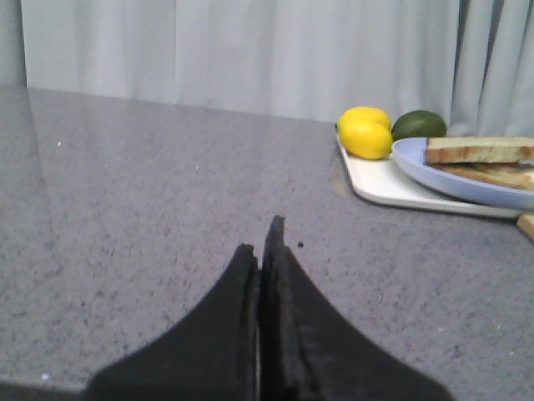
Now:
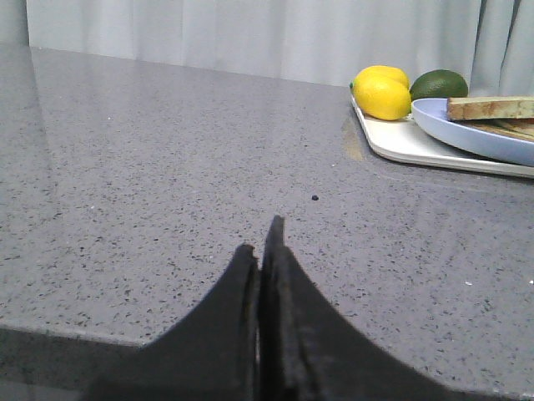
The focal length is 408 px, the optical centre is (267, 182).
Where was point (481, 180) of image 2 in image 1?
[458, 221]
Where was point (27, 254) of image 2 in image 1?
[33, 311]
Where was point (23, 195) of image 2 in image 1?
[27, 250]
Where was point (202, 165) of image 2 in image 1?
[195, 213]
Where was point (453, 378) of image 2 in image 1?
out of view
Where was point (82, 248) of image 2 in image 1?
[83, 303]
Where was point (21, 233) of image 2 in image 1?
[26, 290]
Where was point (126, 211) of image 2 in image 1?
[124, 264]
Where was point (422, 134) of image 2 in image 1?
[402, 174]
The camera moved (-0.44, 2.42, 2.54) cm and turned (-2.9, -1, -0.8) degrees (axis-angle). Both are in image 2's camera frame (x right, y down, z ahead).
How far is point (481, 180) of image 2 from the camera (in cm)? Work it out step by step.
Match in image 1: (458, 221)
Lens distortion: small
Corrected for the turn = (458, 221) rotated by (2.9, 1, 0.8) degrees = (466, 203)
Disparity in y = 203 - 180 = 23 px
Pixels from centre = 203 - 182 = 21 px
Depth = (focal length * move down - pixels from centre * move ahead) / disparity = (408 * 2.42 - 21 * 2.54) / 23 = (987.36 - 53.34) / 23 = 934.02 / 23 = 40.6 cm
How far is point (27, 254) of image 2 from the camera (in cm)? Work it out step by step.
Match in image 1: (33, 311)
Lens distortion: small
Corrected for the turn = (33, 311) rotated by (2.9, 1, 0.8) degrees = (44, 284)
Disparity in y = 284 - 254 = 30 px
Pixels from centre = 284 - 182 = 102 px
Depth = (focal length * move down - pixels from centre * move ahead) / disparity = (408 * 2.42 - 102 * 2.54) / 30 = (987.36 - 259.08) / 30 = 728.28 / 30 = 24.3 cm
